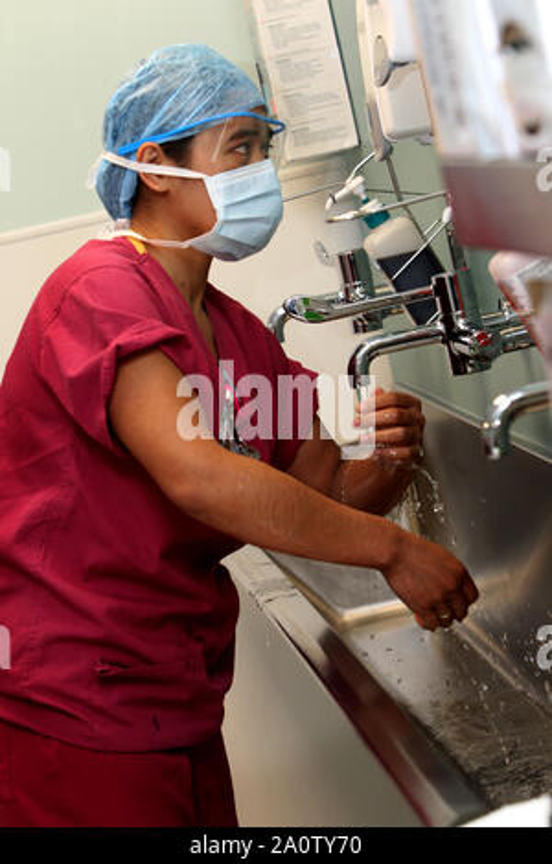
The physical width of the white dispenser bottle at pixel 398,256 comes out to 6 cm.
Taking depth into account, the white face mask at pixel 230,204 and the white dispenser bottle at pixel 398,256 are 21 cm apart.
